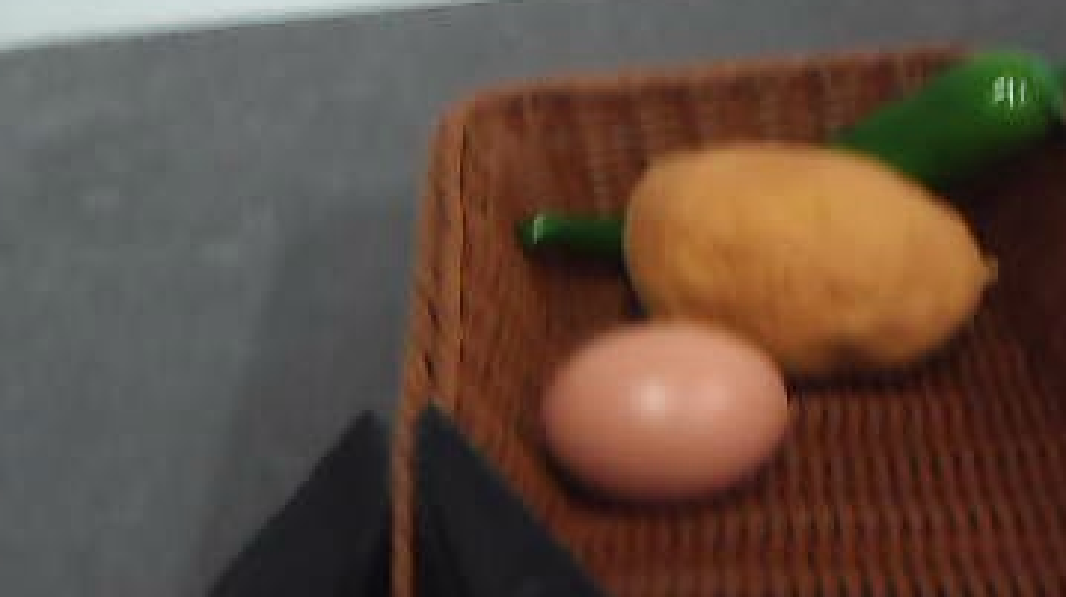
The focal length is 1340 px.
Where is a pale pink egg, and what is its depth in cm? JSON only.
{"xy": [660, 408], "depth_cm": 31.5}
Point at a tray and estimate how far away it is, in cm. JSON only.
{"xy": [1017, 586], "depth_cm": 29.9}
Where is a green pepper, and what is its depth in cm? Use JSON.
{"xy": [996, 102], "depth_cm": 38.6}
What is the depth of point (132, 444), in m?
0.400
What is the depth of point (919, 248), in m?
0.344
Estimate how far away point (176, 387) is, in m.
0.425
